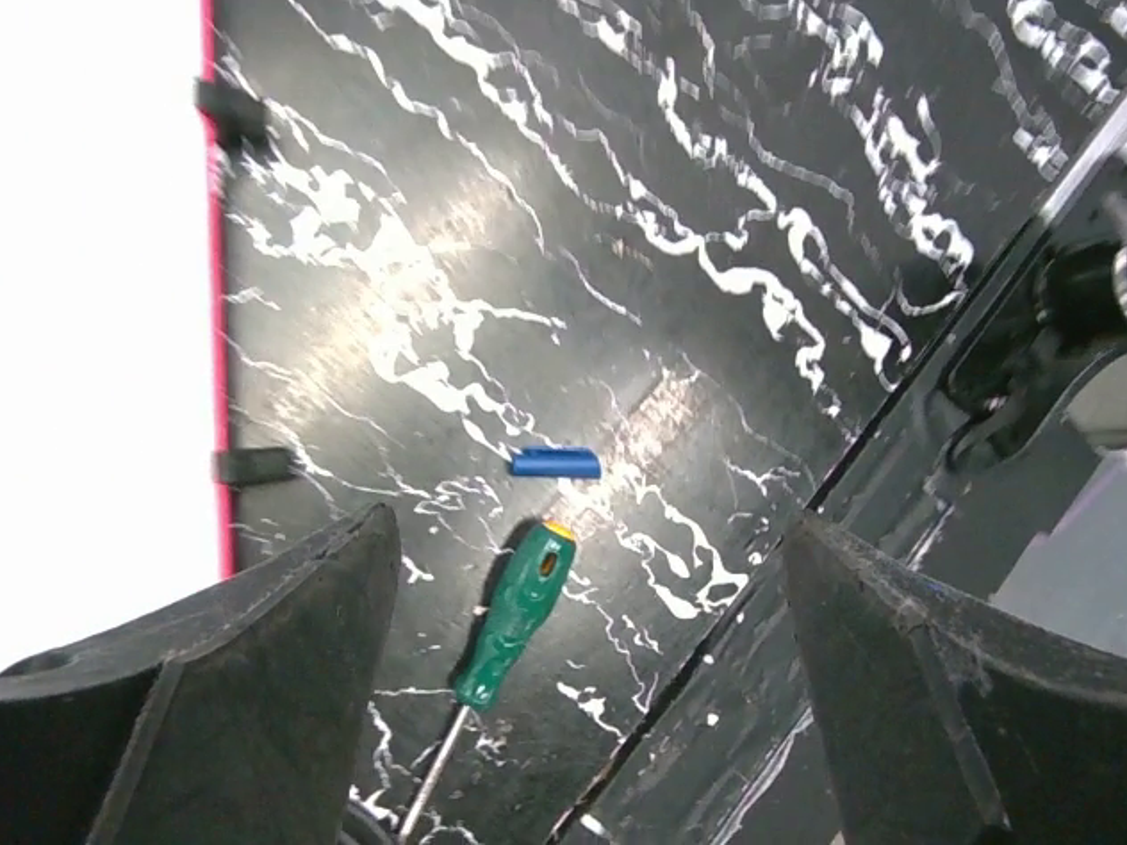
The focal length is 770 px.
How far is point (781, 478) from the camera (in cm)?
40.3
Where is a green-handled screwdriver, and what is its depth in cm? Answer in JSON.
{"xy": [518, 614], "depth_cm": 33.8}
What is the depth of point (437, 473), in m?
0.355
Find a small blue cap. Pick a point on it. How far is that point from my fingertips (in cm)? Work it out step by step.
Where the fingertips would meet: at (587, 516), depth ≈ 14.9 cm
Small blue cap: at (553, 462), depth ≈ 36.3 cm
Forward = object depth - fingertip depth = 36.3 - 14.9 = 21.4 cm
Right of the fingertips ≈ -1.9 cm
Down from the fingertips ≈ 0.0 cm
Straight-line distance = √(forward² + right² + down²) = √(21.4² + (-1.9)² + 0.0²) = 21.5 cm
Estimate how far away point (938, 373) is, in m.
0.434
